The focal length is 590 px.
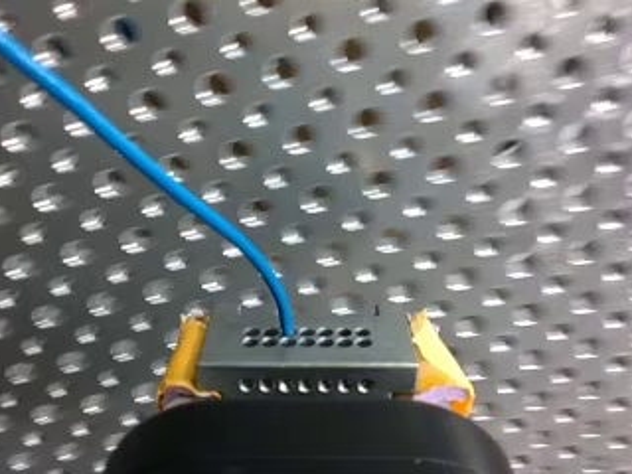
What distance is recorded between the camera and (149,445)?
0.079 m

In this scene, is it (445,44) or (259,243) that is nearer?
(445,44)

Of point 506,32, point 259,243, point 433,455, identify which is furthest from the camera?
point 259,243

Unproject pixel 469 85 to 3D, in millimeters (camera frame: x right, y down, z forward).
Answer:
(44, -44, 176)

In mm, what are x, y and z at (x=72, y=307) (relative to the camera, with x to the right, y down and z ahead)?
(-83, 24, 200)

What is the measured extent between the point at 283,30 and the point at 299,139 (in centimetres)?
3.1

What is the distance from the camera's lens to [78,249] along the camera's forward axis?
0.629 feet

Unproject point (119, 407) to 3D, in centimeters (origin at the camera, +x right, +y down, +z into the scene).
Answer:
(-7.4, 6.4, 22.0)

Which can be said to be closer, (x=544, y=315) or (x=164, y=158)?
(x=164, y=158)

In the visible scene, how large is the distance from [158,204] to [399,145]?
7.7 cm

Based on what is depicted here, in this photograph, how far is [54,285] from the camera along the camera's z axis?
0.198 meters

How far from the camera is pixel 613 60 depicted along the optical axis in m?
0.175

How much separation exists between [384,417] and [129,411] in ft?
0.550

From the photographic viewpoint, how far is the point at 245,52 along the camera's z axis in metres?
0.168

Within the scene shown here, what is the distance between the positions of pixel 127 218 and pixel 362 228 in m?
0.075

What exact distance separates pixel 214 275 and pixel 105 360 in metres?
0.053

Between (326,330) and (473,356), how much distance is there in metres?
0.116

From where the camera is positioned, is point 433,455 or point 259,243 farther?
point 259,243

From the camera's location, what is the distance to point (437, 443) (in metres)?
0.077

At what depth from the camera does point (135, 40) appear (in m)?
0.165

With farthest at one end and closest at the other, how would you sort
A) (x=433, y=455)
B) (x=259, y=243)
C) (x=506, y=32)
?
(x=259, y=243) > (x=506, y=32) > (x=433, y=455)

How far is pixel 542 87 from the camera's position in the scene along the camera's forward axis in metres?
0.177

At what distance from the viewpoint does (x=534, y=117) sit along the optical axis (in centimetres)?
18.1
